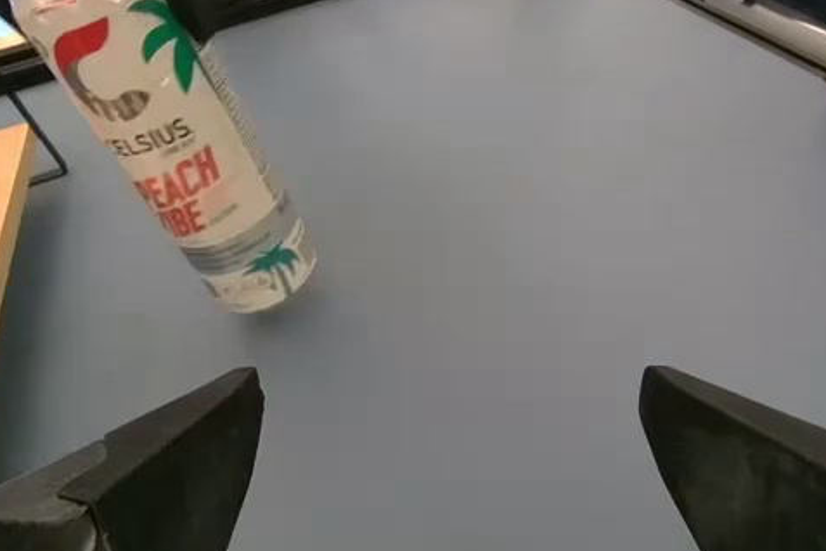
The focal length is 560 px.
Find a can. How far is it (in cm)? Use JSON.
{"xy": [154, 99], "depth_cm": 21.1}
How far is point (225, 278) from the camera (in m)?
0.273
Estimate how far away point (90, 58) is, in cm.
19.6
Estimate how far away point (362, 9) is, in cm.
66.0
